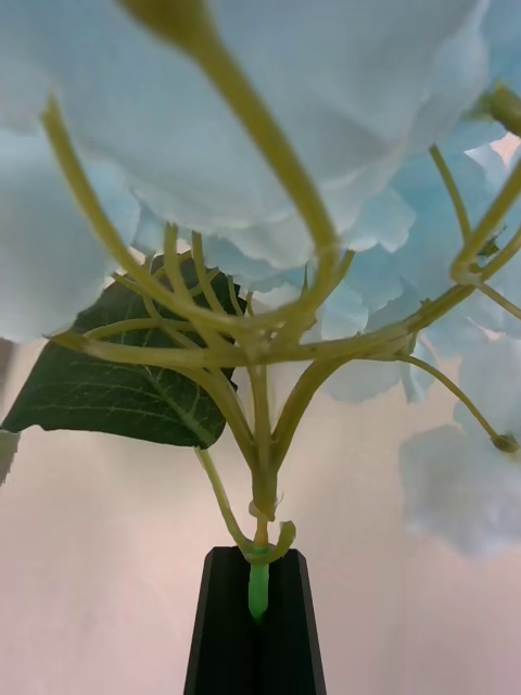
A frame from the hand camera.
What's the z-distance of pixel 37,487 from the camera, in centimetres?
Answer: about 18.5 centimetres
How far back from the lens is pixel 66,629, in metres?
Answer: about 0.187 metres
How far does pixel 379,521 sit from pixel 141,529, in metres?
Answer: about 0.106 metres
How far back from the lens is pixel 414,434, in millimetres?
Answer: about 189 millimetres
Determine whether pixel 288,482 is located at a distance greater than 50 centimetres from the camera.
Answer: nope
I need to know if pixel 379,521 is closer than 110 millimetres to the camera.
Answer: nope
